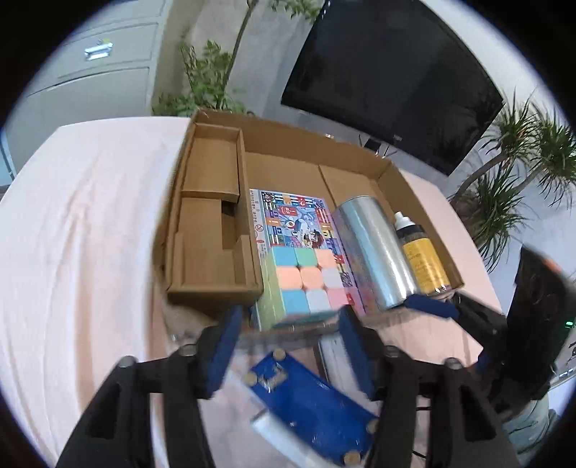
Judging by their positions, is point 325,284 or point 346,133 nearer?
point 325,284

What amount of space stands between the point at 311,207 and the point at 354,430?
289mm

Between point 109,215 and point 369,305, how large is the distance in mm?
362

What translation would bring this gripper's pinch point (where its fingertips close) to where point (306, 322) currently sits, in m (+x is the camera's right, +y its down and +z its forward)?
(0.015, 0.026, 0.042)

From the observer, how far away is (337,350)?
25.0cm

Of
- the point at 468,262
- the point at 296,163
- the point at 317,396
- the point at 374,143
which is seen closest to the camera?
the point at 317,396

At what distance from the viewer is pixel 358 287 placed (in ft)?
0.866

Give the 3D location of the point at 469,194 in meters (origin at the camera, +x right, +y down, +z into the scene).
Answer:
(1.155, -0.339, 1.048)

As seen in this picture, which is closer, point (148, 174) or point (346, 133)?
point (148, 174)

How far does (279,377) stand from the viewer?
0.184 m

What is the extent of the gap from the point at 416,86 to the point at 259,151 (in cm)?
76.0

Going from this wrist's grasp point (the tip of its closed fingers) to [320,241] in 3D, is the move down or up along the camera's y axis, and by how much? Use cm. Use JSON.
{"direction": "up", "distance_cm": 4.2}

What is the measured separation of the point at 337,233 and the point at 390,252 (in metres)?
0.080

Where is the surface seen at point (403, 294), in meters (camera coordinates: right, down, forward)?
(0.135, 0.055, 0.234)

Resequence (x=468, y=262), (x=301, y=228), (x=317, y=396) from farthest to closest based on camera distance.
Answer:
(x=468, y=262), (x=301, y=228), (x=317, y=396)

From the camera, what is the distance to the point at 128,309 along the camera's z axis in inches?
7.35

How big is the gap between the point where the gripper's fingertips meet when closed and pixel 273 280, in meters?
0.042

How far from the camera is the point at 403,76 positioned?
0.583m

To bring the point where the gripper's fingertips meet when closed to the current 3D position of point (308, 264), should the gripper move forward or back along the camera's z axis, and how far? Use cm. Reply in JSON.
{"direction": "forward", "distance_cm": 5.2}

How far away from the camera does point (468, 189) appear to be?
41.70 inches

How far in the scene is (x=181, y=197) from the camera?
23.8cm

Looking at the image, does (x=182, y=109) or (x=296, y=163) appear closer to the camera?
(x=296, y=163)

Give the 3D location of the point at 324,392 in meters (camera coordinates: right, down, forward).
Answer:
(0.034, 0.136, 0.176)

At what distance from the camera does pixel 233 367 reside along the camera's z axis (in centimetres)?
20.0

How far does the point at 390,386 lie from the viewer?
0.194ft

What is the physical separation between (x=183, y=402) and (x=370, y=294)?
0.781 ft

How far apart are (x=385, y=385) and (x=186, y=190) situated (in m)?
0.259
